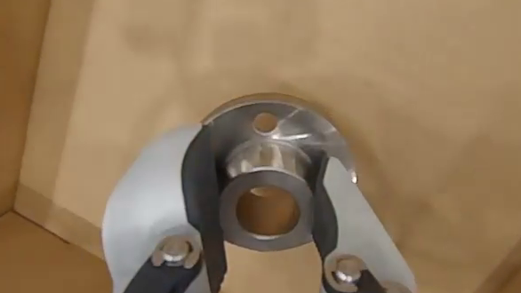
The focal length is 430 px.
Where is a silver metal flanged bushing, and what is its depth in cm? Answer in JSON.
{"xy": [269, 140], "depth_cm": 13.2}
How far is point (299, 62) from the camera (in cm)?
14.1
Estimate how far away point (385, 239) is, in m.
0.103
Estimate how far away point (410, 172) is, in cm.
14.7
